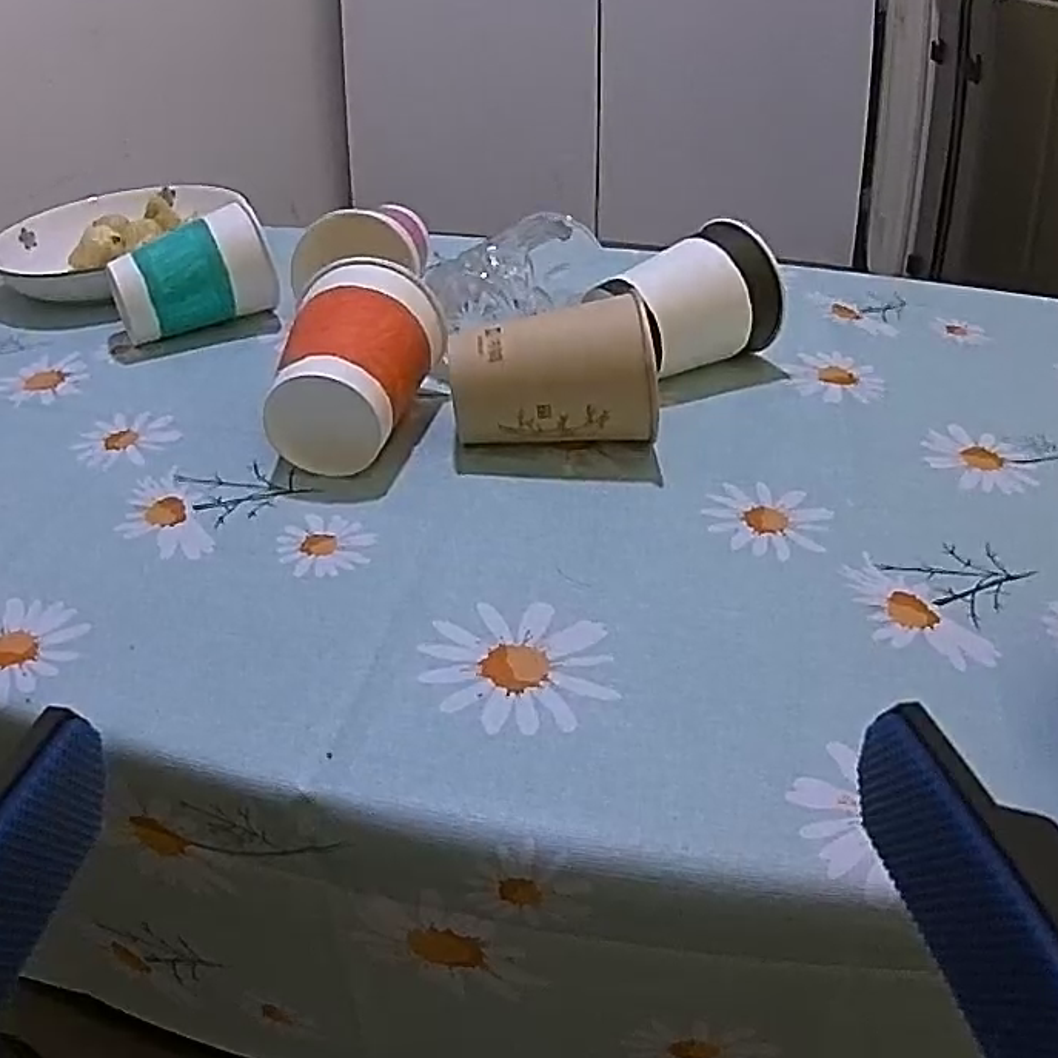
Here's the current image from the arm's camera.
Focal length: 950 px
the brown paper cup at <550, 378> vs the teal-banded cup at <208, 273> farther:
the teal-banded cup
longest extent of the brown paper cup at <550, 378>:
0.088 m
the orange-banded cup at <362, 344> depth (from camera):
0.408 m
